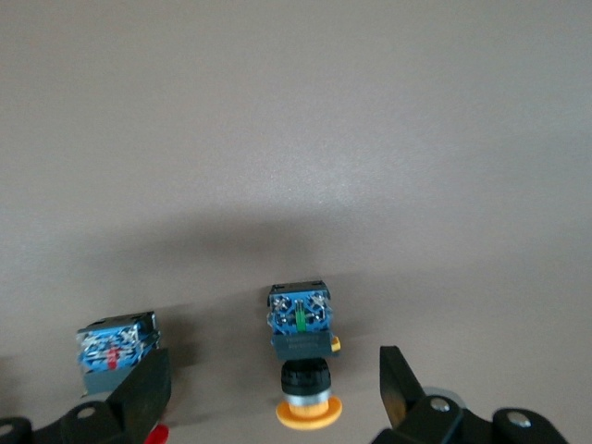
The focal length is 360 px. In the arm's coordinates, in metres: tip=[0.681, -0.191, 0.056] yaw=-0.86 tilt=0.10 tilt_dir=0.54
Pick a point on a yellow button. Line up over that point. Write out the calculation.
Yellow button: pixel (302, 355)
Going straight down, the gripper lands at: (277, 329)
Gap right in the picture ≈ 0.014 m
Gap up in the picture ≈ -0.015 m
Picture right, in the arm's axes = (cos(yaw), sin(yaw)) = (cos(-0.86), sin(-0.86)) = (0.652, -0.758)
Picture up, in the arm's axes = (-sin(yaw), cos(yaw)) = (0.758, 0.652)
Move = gap right × picture right + gap up × picture up = 0.014 × (0.652, -0.758) + (-0.015) × (0.758, 0.652) = (-0.002, -0.020) m
Goal = tip + move = (0.681, -0.191) + (-0.002, -0.020) = (0.679, -0.211) m
Distance to move = √((-0.002)² + (-0.020)²) = 0.02010 m
Lined up before moving (within 0.02 m)? 0.02010 ≥ 0.02, so no
